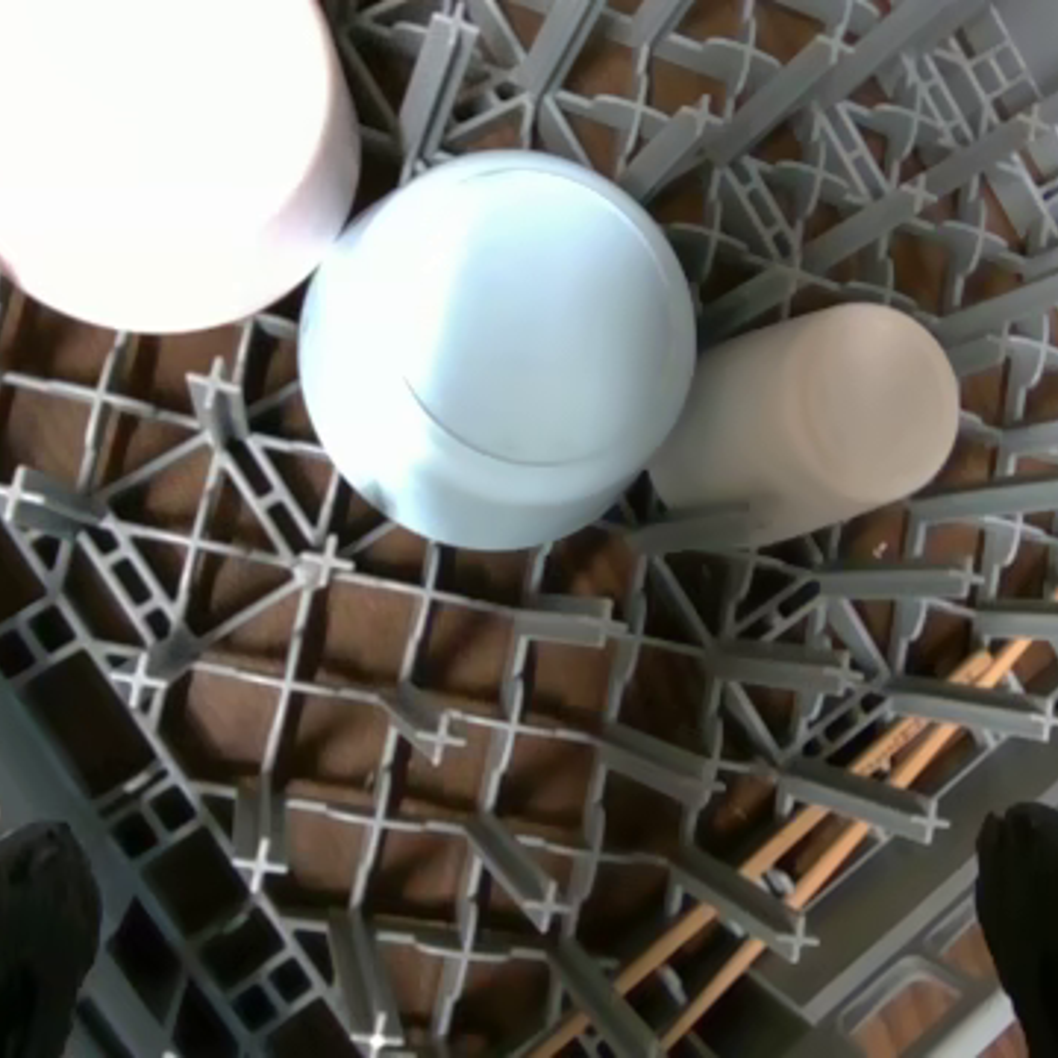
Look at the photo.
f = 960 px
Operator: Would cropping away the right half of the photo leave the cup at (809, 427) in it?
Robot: No
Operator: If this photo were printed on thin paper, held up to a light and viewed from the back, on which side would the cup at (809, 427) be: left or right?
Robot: Left
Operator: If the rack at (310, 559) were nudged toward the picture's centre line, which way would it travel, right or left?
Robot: Right
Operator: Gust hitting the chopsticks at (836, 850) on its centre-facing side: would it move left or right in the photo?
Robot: Right
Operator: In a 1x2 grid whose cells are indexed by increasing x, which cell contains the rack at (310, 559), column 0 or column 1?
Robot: Column 0
